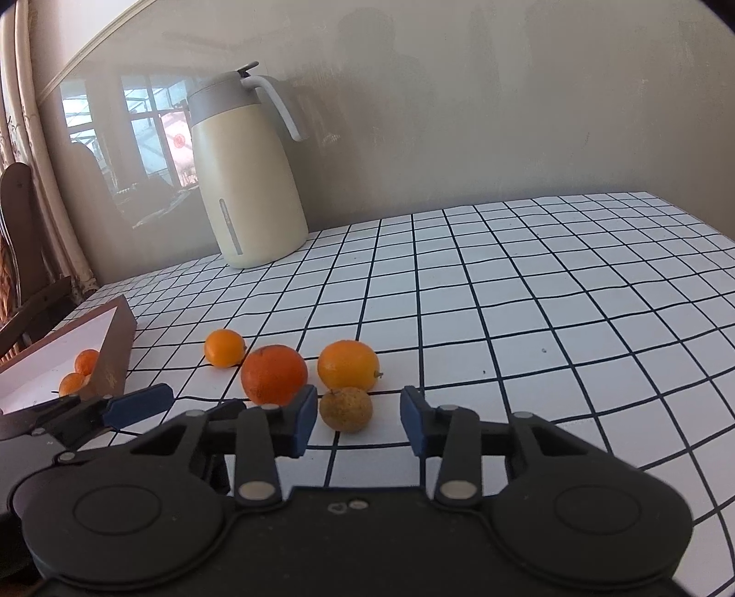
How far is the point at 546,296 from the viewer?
0.244 meters

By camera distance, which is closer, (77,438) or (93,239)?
(77,438)

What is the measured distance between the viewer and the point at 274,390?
0.640 ft

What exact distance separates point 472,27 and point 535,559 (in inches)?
22.51

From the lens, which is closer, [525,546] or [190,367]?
[525,546]

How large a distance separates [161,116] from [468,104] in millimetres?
527

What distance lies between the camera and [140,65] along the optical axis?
41.8 centimetres

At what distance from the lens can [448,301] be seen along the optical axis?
0.274 meters

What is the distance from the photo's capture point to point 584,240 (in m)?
0.308

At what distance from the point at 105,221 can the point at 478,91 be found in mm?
783

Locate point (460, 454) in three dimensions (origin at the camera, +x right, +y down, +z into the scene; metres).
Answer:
(0.022, 0.032, 0.069)

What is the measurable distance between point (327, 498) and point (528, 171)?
0.543 meters

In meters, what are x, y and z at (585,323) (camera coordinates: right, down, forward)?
(0.160, 0.008, 0.205)

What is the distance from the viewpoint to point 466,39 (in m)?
0.365

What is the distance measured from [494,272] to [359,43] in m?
0.392

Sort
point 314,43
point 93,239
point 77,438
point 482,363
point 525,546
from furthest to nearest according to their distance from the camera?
point 93,239 → point 314,43 → point 482,363 → point 77,438 → point 525,546

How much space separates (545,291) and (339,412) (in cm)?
19.3

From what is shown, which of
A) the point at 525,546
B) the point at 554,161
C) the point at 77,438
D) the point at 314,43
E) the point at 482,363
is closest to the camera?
the point at 525,546

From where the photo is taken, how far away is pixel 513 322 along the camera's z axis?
22.8 cm

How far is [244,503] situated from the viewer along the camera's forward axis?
0.171 ft

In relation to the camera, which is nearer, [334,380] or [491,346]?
[334,380]

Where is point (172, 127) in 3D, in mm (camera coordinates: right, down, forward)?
(-335, -333, 485)

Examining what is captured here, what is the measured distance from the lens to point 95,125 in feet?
1.582
